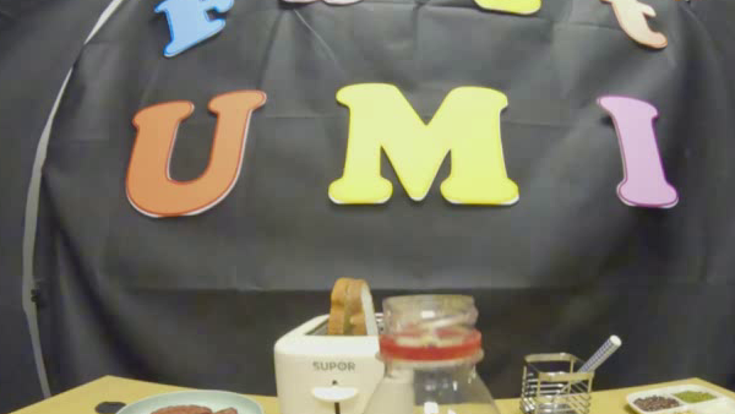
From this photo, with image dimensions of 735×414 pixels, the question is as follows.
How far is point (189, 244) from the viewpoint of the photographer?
2.341ft

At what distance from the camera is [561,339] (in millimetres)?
613

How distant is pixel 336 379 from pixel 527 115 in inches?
26.69

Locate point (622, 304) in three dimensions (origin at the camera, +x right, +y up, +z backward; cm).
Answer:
(47.8, -18.7, -62.3)

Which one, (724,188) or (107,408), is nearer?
(107,408)

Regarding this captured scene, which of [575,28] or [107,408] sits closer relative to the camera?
[107,408]

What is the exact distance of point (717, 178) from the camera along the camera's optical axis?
0.676m

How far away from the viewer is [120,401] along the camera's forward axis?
48.7 centimetres

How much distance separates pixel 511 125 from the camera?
74.3 cm

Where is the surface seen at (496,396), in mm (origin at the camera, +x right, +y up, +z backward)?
(222, -370, -594)

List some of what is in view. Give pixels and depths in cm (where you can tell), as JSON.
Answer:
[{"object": "wire holder", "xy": [554, 397]}, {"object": "divided dish", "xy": [684, 408], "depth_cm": 33.3}, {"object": "toaster", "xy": [324, 397], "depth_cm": 29.4}]

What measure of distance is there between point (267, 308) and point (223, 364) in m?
0.153

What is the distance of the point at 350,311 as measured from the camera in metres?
0.393

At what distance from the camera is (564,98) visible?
75.7 centimetres

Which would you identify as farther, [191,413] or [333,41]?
[333,41]

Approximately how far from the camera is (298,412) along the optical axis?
1.015 ft

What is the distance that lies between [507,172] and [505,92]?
21.4 cm

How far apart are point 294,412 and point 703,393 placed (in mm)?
567
